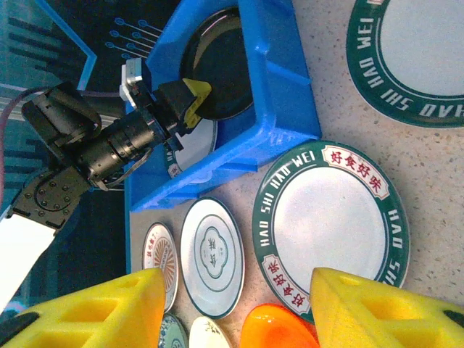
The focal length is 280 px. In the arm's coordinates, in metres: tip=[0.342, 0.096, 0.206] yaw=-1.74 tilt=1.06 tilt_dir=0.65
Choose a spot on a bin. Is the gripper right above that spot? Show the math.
Bin: pixel (275, 94)
Going straight down, the gripper lands at: (445, 249)
Gap right in the picture ≈ -0.088 m
Gap up in the picture ≈ 0.134 m
Picture right, in the arm's axes = (cos(yaw), sin(yaw)) = (cos(-1.74), sin(-1.74)) = (-0.168, -0.986)
Picture up, in the arm's axes = (-sin(yaw), cos(yaw)) = (0.986, -0.168)
Move = gap right × picture right + gap up × picture up = -0.088 × (-0.168, -0.986) + 0.134 × (0.986, -0.168) = (0.147, 0.064) m
Target = tip + move = (0.342, 0.096) + (0.147, 0.064) = (0.489, 0.160) m
Distance to move = √(0.147² + 0.064²) = 0.160 m
Lined up (within 0.02 m)? 0.160 ≥ 0.02, so no
